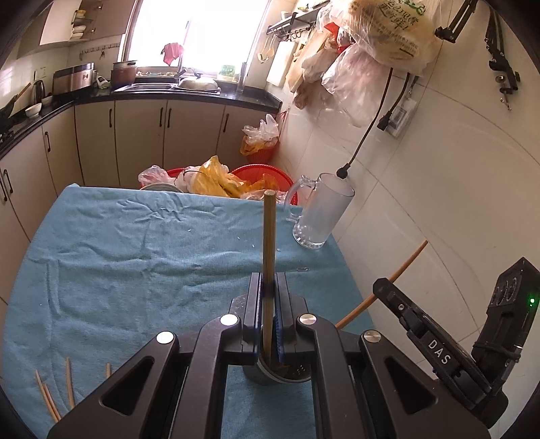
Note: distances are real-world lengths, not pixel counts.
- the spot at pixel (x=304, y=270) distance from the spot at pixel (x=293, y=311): 320 mm
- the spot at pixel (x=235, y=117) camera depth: 1166 mm
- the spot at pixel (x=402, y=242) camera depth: 418 mm
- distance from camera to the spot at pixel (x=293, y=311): 87 mm
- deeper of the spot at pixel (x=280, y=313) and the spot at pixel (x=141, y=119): the spot at pixel (x=141, y=119)
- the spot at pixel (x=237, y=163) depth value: 1401 mm
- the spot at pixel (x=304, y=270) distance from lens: 397 mm
